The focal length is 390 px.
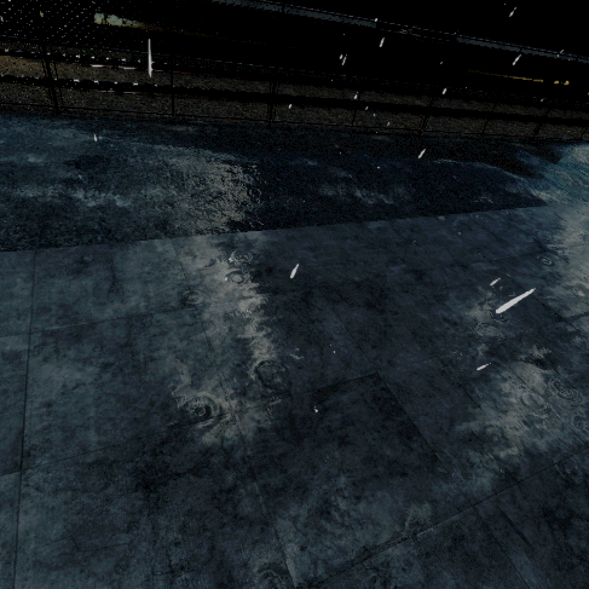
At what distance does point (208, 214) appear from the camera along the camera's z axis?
604 cm

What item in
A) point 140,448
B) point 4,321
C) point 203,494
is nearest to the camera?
point 203,494

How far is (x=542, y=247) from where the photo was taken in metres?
6.10

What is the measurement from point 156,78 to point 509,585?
11.3 metres

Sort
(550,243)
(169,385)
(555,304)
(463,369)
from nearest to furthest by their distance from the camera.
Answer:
(169,385)
(463,369)
(555,304)
(550,243)

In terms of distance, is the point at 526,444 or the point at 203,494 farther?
the point at 526,444

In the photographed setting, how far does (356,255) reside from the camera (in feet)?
16.5

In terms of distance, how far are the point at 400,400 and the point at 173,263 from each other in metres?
2.76

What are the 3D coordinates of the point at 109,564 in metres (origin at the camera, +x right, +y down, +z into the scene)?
(-1.04, 1.52, 2.11)

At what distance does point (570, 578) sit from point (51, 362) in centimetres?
399

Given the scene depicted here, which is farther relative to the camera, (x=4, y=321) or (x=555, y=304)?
(x=555, y=304)

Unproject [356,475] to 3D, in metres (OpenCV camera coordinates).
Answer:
(0.44, 1.31, 2.75)

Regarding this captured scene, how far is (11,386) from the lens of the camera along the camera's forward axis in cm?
284

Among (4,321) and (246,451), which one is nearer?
(246,451)

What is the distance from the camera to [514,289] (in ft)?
16.5

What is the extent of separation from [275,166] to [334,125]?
2.82 meters

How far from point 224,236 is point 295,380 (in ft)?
7.54

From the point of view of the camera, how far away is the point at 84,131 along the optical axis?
6.99m

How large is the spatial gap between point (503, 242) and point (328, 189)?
122 inches

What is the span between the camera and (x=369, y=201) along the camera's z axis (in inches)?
290

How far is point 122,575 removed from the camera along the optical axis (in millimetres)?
2085

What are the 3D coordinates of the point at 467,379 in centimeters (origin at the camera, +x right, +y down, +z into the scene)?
(164, 81, 366)

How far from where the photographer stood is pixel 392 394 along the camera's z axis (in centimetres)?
337
